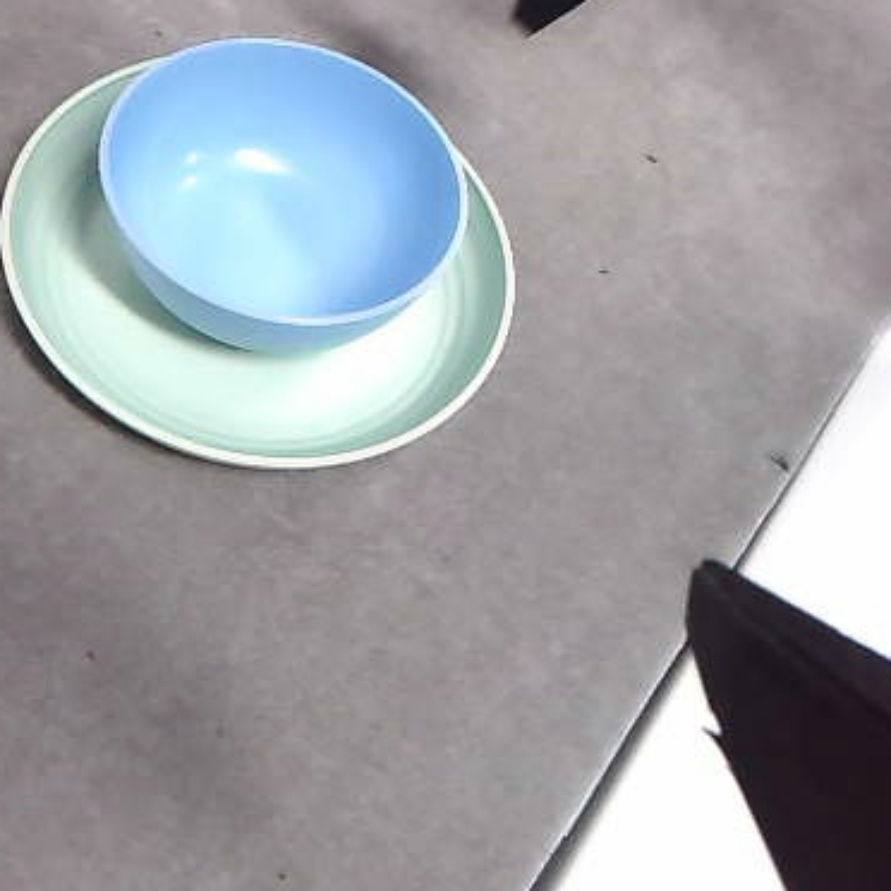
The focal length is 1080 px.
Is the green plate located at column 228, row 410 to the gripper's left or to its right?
It's left for the green plate located at column 228, row 410.

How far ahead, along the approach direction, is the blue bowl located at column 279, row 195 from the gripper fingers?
Roughly 34.4 cm ahead of the tips.

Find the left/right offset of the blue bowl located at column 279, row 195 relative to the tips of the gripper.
It comes to 0.6 cm to the left.

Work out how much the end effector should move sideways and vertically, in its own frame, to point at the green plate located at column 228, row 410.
You'd move 2.4 cm to the left and 9.4 cm down.

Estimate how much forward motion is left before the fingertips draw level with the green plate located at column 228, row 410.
Looks like 25.9 cm.

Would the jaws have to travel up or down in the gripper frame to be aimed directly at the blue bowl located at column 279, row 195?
To aim directly at the blue bowl located at column 279, row 195, the end effector must shift, in its own frame, down.

